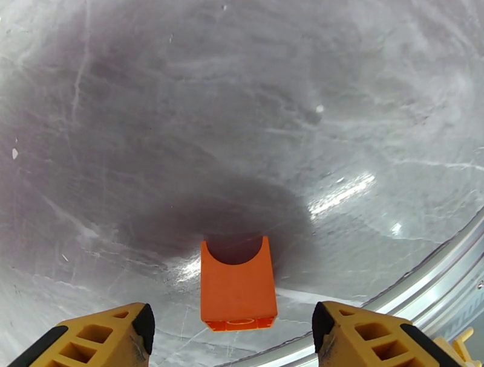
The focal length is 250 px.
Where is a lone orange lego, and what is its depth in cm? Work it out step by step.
Position in the image: (238, 286)
Edge pixels: (200, 287), (274, 282)
Size in pixels = sqrt((274 - 200)^2 + (287 - 282)^2) = 74 px
Physical size: about 3.1 cm
Distance = focal length * physical size / size in pixels = 250 * 3.1 / 74 = 10.5 cm
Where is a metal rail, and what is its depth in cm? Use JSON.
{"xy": [423, 278], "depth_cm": 12.9}
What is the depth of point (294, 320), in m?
0.132
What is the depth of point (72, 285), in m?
0.128
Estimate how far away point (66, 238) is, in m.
0.121
